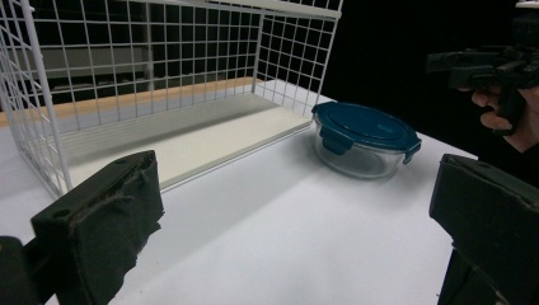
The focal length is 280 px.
The width of the container is 13 centimeters.
